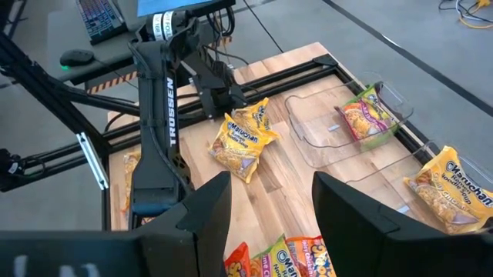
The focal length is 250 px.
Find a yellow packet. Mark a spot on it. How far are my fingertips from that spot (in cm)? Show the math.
Where the fingertips would meet: at (273, 182), depth ~ 10.9 cm
Yellow packet: at (459, 201), depth ~ 45.0 cm
Ahead = object depth - fingertip depth = 45.0 - 10.9 = 34.1 cm
Right of the fingertips ~ 37.4 cm
Down from the fingertips ~ 9.4 cm
Distance = sqrt(ahead**2 + right**2 + down**2) = sqrt(34.1**2 + 37.4**2 + 9.4**2) = 51.5 cm
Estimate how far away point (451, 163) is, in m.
0.46
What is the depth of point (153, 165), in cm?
31.8
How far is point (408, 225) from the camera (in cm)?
6.1
